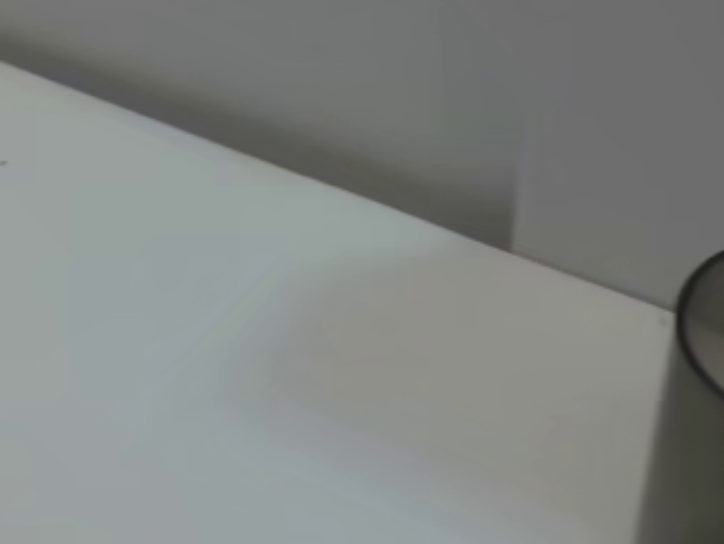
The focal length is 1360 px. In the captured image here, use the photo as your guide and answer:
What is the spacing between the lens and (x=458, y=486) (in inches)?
16.10

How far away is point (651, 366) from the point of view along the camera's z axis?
1.508 ft

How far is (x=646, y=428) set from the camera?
43.3 cm

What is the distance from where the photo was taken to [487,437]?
426 mm

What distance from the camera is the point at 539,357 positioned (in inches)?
17.98

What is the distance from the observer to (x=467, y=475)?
413mm
